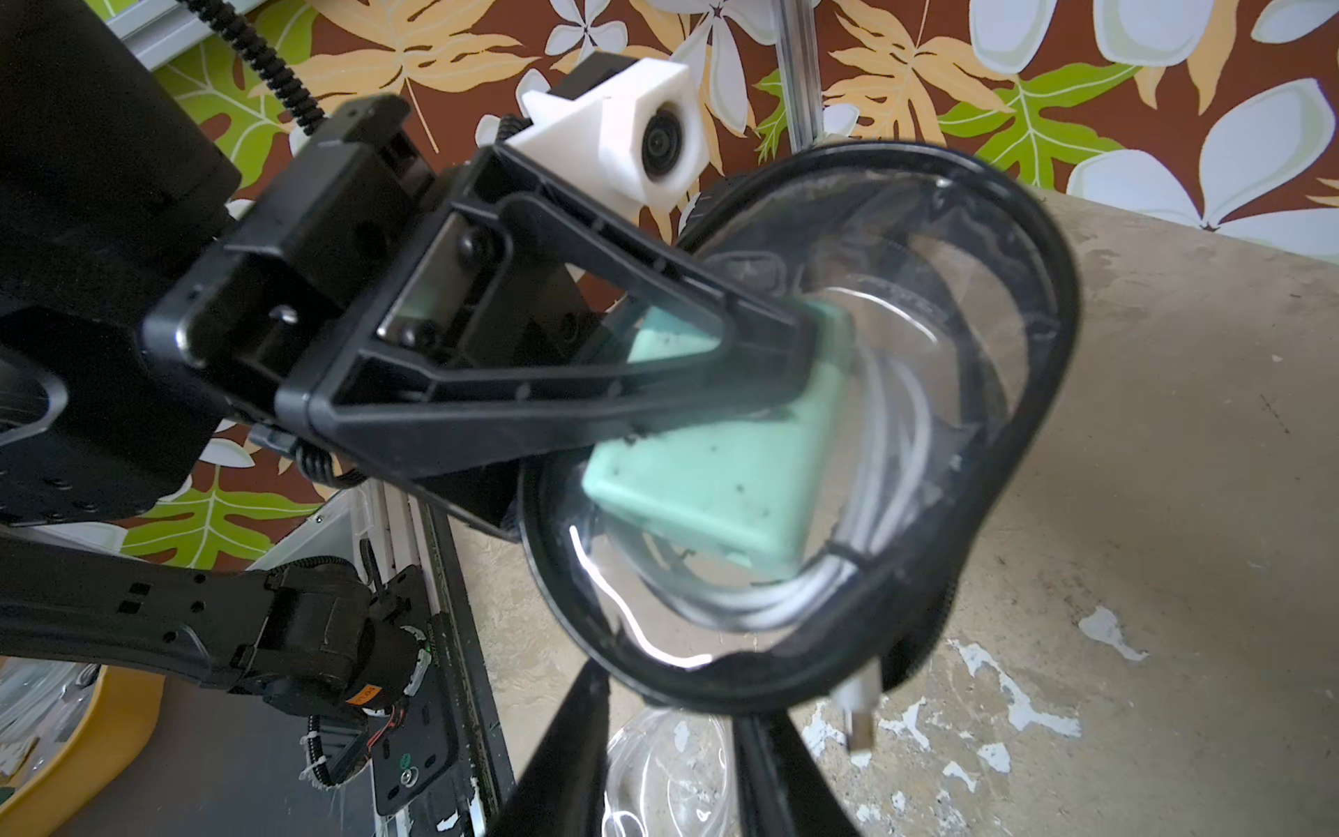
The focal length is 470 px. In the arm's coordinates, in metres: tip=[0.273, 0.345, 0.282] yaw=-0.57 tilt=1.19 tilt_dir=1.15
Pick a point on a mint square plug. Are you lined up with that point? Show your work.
Mint square plug: pixel (710, 472)
Where the gripper would land if it went straight down: (669, 685)
Gap right in the image ≈ 0.020 m
Gap up in the image ≈ 0.021 m
Image right, in the arm's axes = (cos(yaw), sin(yaw)) = (cos(-0.57), sin(-0.57)) = (0.842, -0.540)
Image up, in the arm's axes = (-sin(yaw), cos(yaw)) = (0.540, 0.842)
Move = gap right × image right + gap up × image up = 0.020 × (0.842, -0.540) + 0.021 × (0.540, 0.842) = (0.028, 0.007) m
Goal = tip + move = (0.273, 0.345) + (0.028, 0.007) = (0.301, 0.352) m
Distance to move = √(0.028² + 0.007²) = 0.029 m
Lined up (within 0.02 m)? 0.029 ≥ 0.02, so no
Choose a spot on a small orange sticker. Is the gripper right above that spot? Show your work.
Small orange sticker: pixel (360, 696)
Where the gripper would land if it went straight down: (669, 685)
Gap right in the image ≈ -0.350 m
Gap up in the image ≈ 0.060 m, after correcting for the viewing angle (in raw pixels, the point is below the landing spot)
Image right, in the arm's axes = (cos(yaw), sin(yaw)) = (cos(-0.57), sin(-0.57)) = (0.842, -0.540)
Image up, in the arm's axes = (-sin(yaw), cos(yaw)) = (0.540, 0.842)
Move = gap right × image right + gap up × image up = -0.350 × (0.842, -0.540) + 0.060 × (0.540, 0.842) = (-0.262, 0.240) m
Goal = tip + move = (0.273, 0.345) + (-0.262, 0.240) = (0.011, 0.585) m
Distance to move = √((-0.262)² + 0.240²) = 0.355 m
Lined up (within 0.02 m)? 0.355 ≥ 0.02, so no
